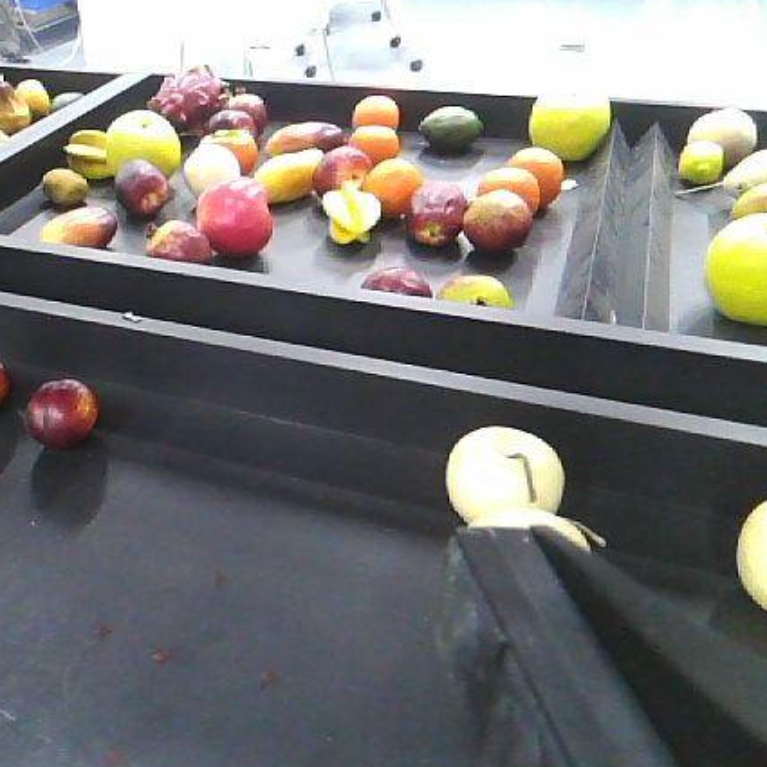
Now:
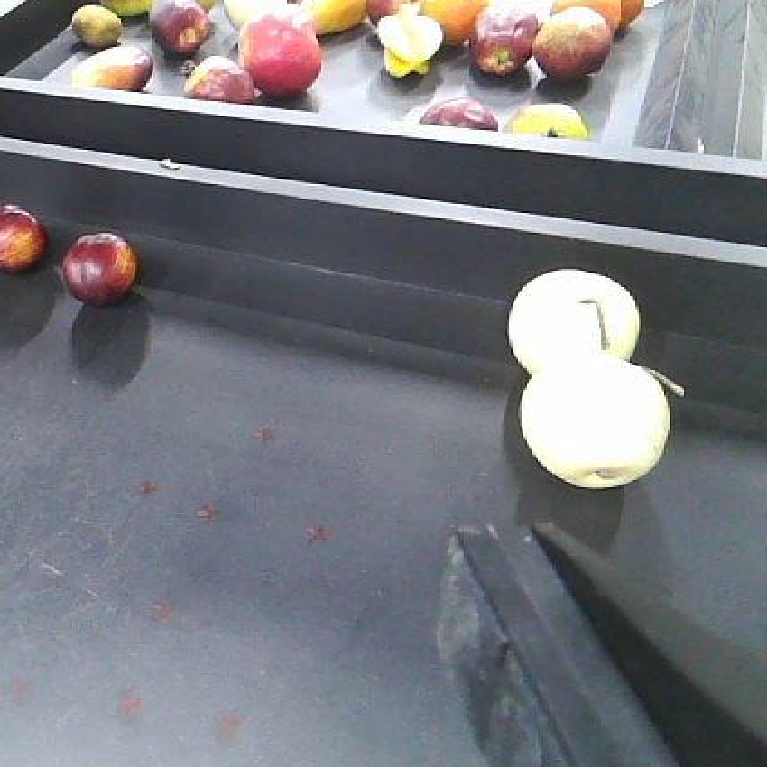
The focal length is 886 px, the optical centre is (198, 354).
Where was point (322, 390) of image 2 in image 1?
[273, 535]
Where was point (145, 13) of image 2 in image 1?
[111, 178]
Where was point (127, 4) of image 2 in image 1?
[94, 169]
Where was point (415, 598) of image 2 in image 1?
[363, 743]
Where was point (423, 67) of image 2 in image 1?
[364, 236]
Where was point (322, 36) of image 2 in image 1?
[273, 205]
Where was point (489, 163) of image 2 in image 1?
[424, 326]
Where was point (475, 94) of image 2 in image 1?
[411, 263]
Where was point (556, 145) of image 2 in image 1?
[483, 312]
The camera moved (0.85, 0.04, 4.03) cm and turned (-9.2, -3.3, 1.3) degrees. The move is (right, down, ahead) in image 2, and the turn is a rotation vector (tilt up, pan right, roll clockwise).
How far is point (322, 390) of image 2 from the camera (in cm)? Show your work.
Same point in image 1: (273, 535)
Lens distortion: small
Corrected for the turn = (273, 535) rotated by (9.2, 3.3, -1.3) degrees = (325, 389)
Shift in x = 325 - 322 = 3 px, too small to triangulate
Estimated depth ≈ 66.8 cm
